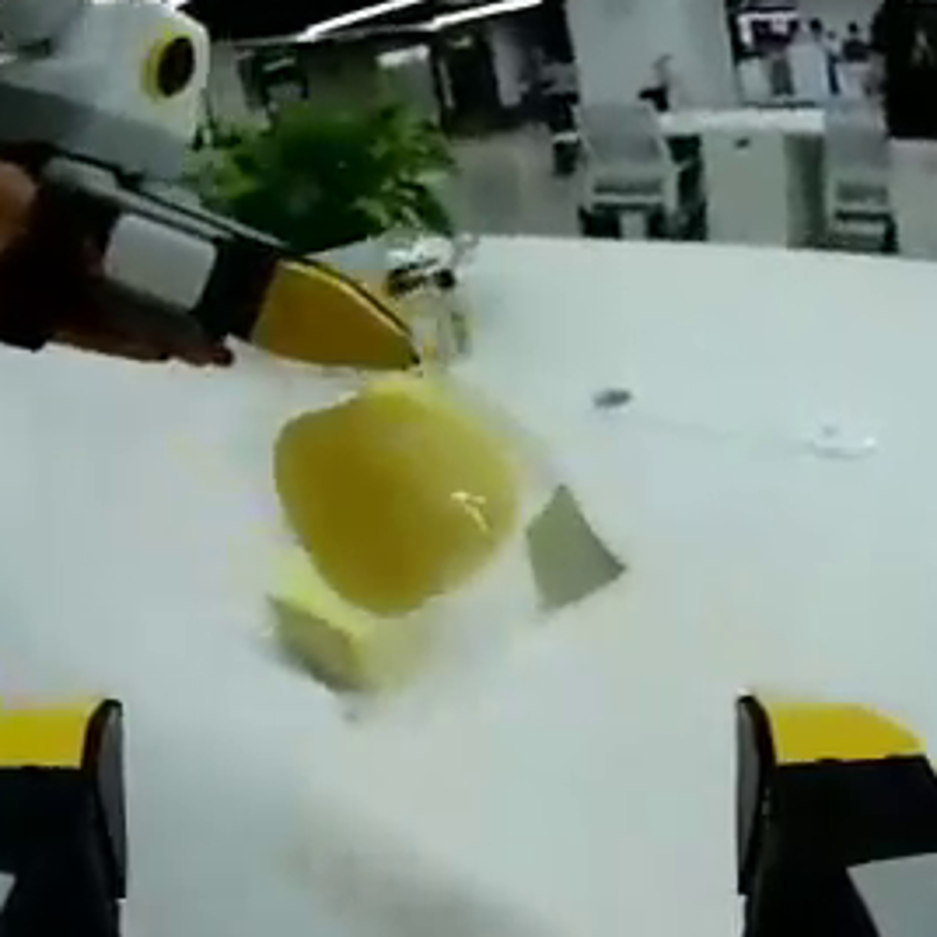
What's the actual width across the round yellow silicone block?

approximately 7.3 cm

So how far away from us is the round yellow silicone block in this picture?

approximately 22.0 cm

Tell me the distance from the viewpoint to the potted plant.

approximately 87.5 cm

